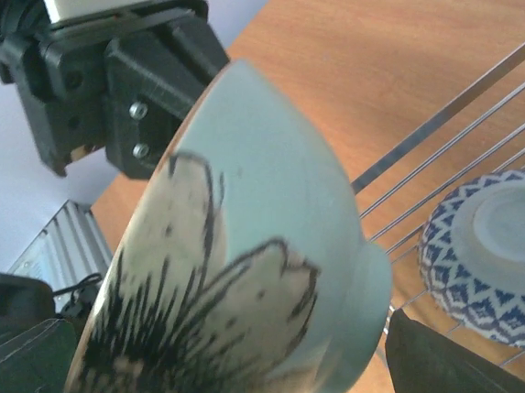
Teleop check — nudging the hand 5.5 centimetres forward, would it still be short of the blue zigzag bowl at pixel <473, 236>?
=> yep
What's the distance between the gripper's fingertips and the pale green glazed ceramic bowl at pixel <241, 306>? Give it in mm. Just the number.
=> 32
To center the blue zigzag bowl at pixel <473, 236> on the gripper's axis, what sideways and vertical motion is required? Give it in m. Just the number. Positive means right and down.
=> 0.141, 0.032
